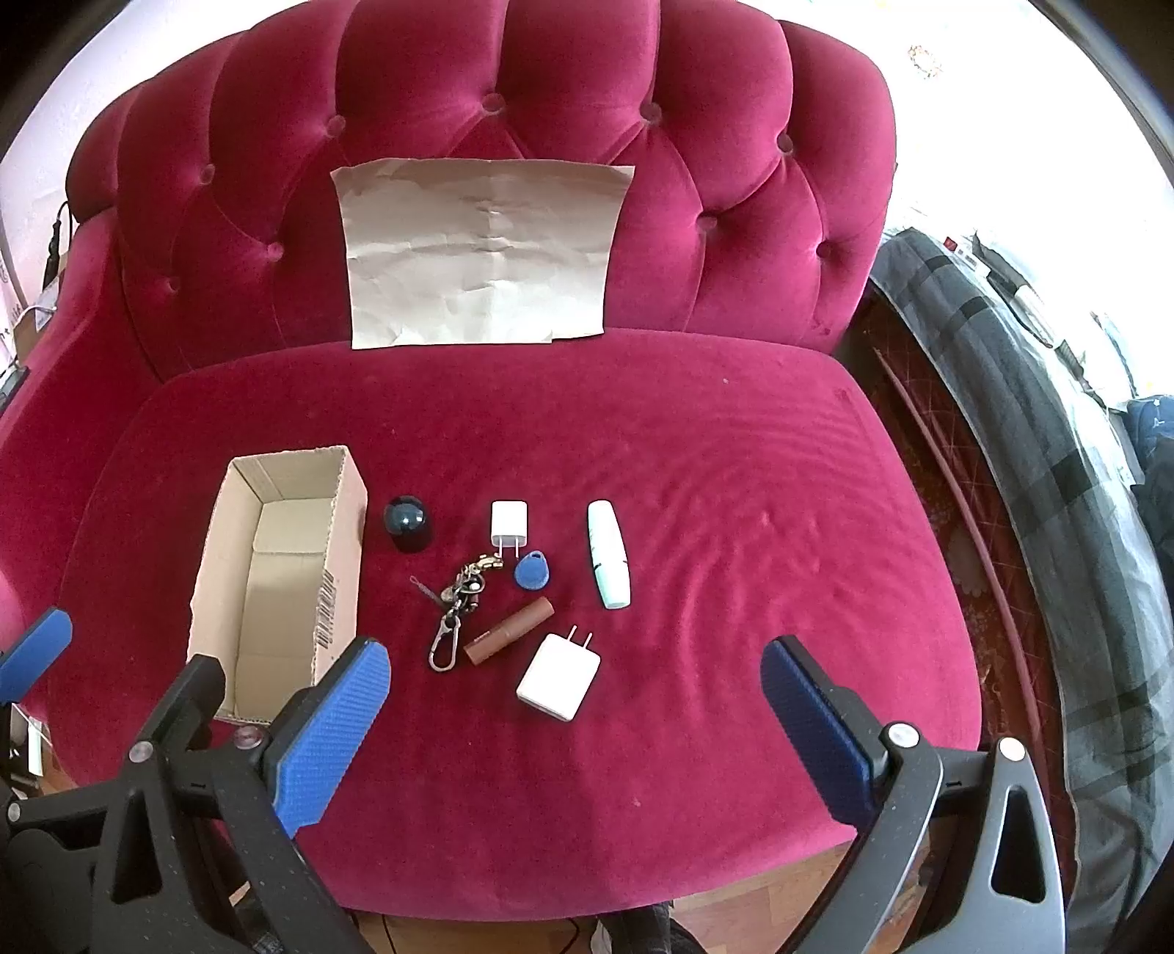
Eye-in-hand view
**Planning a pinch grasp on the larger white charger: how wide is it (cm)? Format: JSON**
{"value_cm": 4.2}

